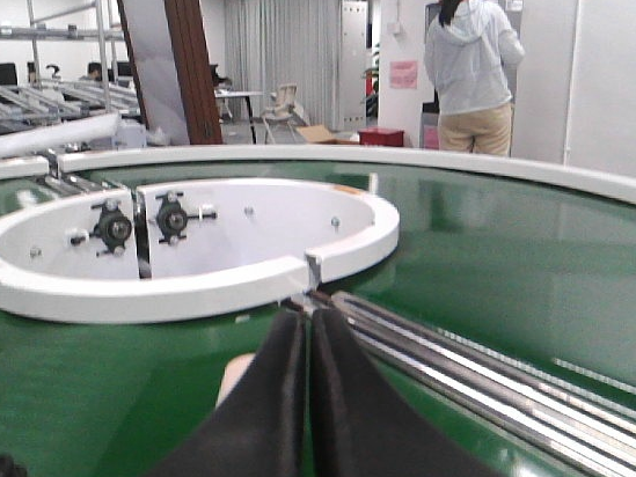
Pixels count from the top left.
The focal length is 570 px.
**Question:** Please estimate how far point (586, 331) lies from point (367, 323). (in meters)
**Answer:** Close to 0.224 m.

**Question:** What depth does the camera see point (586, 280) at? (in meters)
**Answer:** About 0.743 m.

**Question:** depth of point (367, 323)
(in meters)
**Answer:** 0.627 m from the camera.

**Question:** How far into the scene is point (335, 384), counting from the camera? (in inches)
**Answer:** Around 3.4 in.

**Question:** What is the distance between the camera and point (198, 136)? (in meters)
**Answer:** Point (198, 136) sits about 2.097 m away.

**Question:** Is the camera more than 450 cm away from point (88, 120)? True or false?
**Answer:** false

